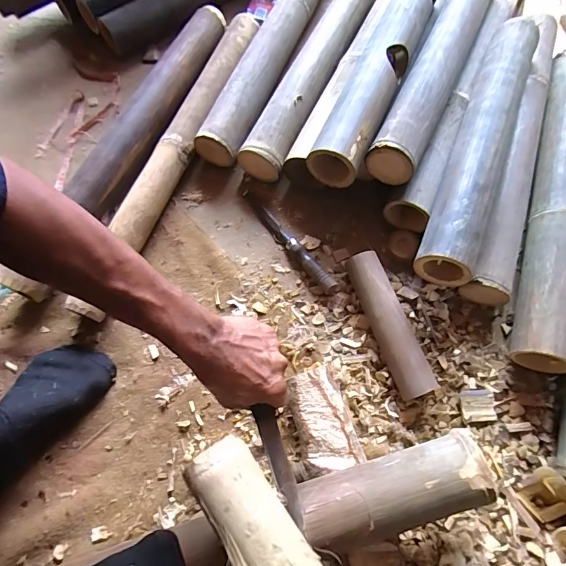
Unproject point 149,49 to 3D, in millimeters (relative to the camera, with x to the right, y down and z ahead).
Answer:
(-268, -470, 798)

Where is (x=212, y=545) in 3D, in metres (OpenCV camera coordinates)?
(-0.075, 0.278, 0.420)

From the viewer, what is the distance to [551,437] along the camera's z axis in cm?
55.5

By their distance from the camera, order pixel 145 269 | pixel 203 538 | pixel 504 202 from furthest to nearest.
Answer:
pixel 504 202 > pixel 203 538 > pixel 145 269

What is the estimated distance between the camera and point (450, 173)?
0.596 m

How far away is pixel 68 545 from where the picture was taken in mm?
509

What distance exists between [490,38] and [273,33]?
1.314 ft

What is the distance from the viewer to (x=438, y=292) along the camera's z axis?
2.086 feet

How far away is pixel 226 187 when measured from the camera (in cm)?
71.3

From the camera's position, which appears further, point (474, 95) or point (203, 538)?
point (474, 95)

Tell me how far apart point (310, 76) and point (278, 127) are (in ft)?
0.424

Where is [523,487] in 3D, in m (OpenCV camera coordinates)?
(0.321, 0.273, 0.529)

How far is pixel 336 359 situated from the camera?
1.985ft

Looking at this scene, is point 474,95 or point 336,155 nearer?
point 336,155

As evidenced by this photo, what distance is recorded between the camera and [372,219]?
0.683 meters

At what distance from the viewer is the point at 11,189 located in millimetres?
300

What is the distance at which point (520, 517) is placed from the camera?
1.717 feet

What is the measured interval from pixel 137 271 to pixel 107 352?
29.3cm

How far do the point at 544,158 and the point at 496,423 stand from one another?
450 mm

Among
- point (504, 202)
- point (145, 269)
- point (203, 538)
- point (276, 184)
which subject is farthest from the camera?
point (276, 184)

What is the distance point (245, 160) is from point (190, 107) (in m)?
0.145

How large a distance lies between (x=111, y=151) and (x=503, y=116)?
61.9 centimetres

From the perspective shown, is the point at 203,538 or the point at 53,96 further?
the point at 53,96
